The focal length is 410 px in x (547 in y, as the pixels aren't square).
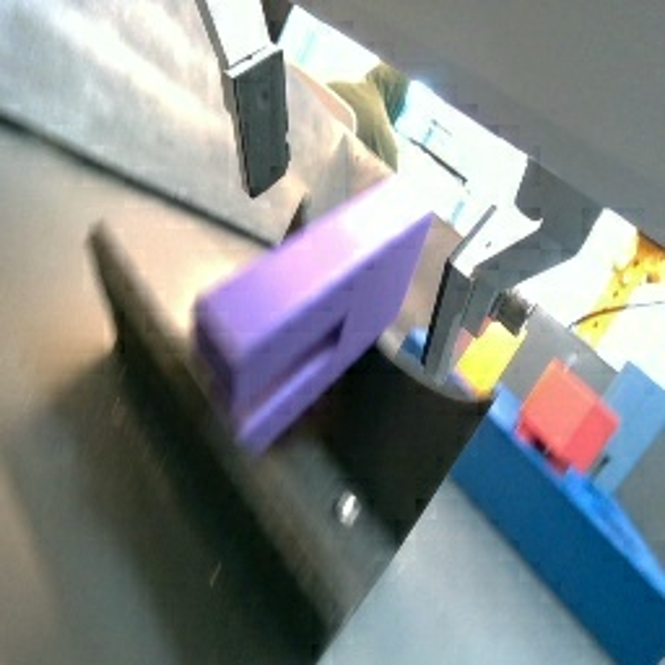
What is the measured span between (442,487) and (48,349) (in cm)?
25.1

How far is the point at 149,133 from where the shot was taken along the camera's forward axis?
322 millimetres

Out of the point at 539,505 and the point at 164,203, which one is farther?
the point at 164,203

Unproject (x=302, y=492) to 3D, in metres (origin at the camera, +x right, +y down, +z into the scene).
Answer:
(-0.009, 0.049, 0.166)

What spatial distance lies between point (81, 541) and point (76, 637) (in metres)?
0.020

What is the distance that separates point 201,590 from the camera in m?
0.115

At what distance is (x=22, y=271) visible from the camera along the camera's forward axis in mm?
160

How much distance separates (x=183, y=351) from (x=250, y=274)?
0.084 ft

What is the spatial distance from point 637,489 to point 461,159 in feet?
5.460

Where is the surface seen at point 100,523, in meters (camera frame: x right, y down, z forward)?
(-0.061, 0.039, 0.110)

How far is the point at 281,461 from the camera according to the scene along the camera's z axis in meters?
0.171

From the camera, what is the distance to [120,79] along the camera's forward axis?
0.304 meters

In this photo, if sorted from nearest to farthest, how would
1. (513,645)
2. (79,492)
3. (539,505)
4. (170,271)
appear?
(79,492)
(513,645)
(170,271)
(539,505)

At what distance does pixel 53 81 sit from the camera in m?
0.259

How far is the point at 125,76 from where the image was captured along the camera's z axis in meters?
0.308

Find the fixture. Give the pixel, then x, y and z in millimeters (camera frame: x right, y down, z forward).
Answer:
(390,455), at (30, 42, 186)

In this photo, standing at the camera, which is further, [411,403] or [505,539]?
[505,539]

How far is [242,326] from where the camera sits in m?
0.109
